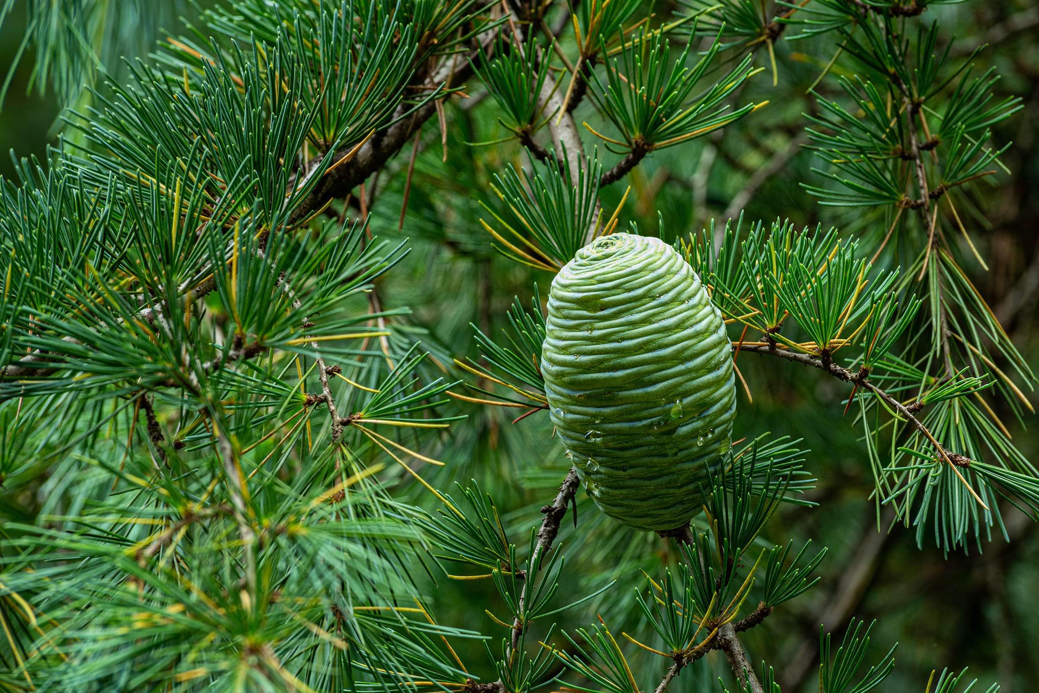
[request] Could you tell me how long the green cedar cone seen at (x=639, y=379) is in the real world?
(1) 0.8 cm
(2) 1.8 cm
(3) 3.9 cm
(4) 8.5 cm
[reply] 4
[request] For my lab report, what is the width of the green cedar cone seen at (x=639, y=379)?
(1) 11.5 cm
(2) 24.6 cm
(3) 5.3 cm
(4) 52.8 cm
[reply] 3
[request] How much is the distance from the thin twig seen at (x=545, y=543) to the conifer branch seen at (x=881, y=394)?
(1) 11.1 cm
(2) 24.4 cm
[reply] 1
[request] the thin twig seen at (x=545, y=543) how wide
(in cm)
[reply] 0.4 cm
